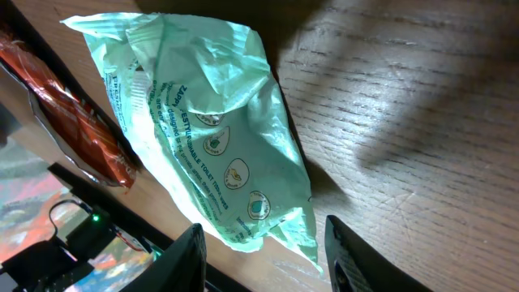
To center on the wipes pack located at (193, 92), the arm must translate left.
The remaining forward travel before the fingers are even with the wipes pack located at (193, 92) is 0.7 centimetres.
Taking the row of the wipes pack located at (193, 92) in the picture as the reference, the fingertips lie below it.
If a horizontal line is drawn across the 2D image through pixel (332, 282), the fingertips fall above it.
